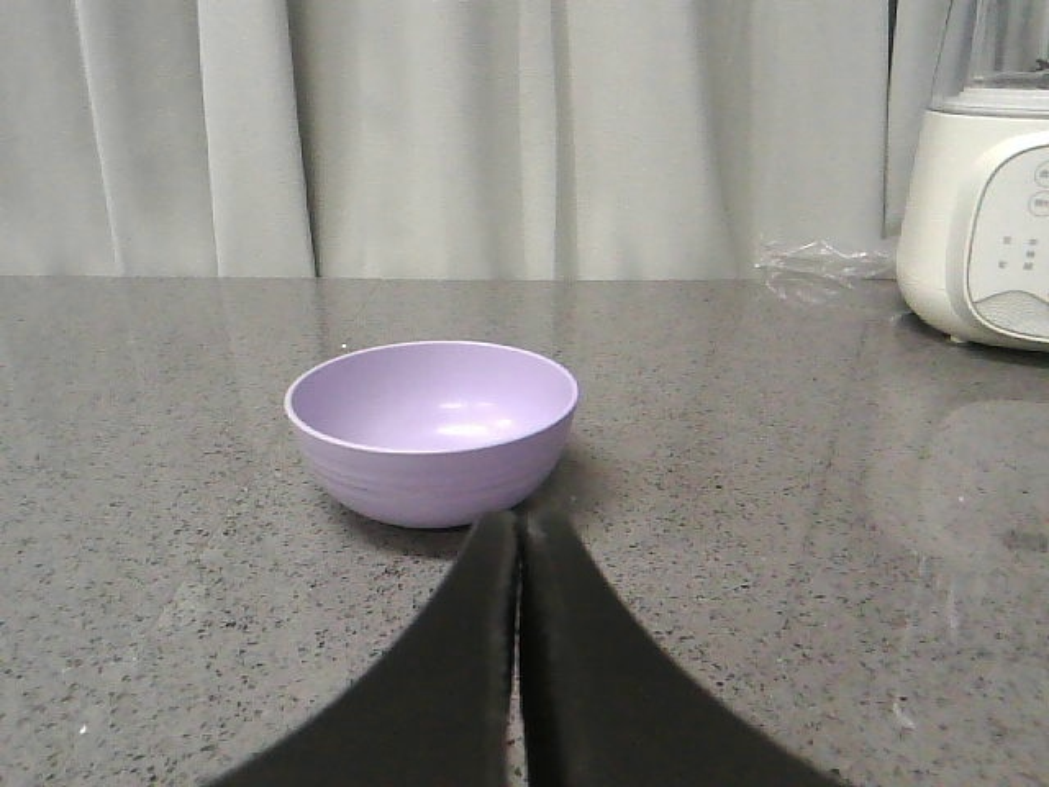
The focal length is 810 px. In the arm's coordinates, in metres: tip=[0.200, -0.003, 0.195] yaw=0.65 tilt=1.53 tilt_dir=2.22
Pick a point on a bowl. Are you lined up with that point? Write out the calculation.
Bowl: at (431, 430)
Where the gripper would land if lowered vertically: below the picture
Gap right in the picture ≈ -0.042 m
Gap up in the picture ≈ 0.279 m
Picture right, in the arm's axes = (cos(yaw), sin(yaw)) = (cos(0.65), sin(0.65)) = (0.796, 0.605)
Picture up, in the arm's axes = (-sin(yaw), cos(yaw)) = (-0.605, 0.796)
Move = gap right × picture right + gap up × picture up = -0.042 × (0.796, 0.605) + 0.279 × (-0.605, 0.796) = (-0.202, 0.197) m
New position = tip + move = (0.200, -0.003) + (-0.202, 0.197) = (-0.002, 0.194) m
Length of the move = √((-0.202)² + 0.197²) = 0.282 m
Lined up (within 0.02 m)? 0.282 ≥ 0.02, so no
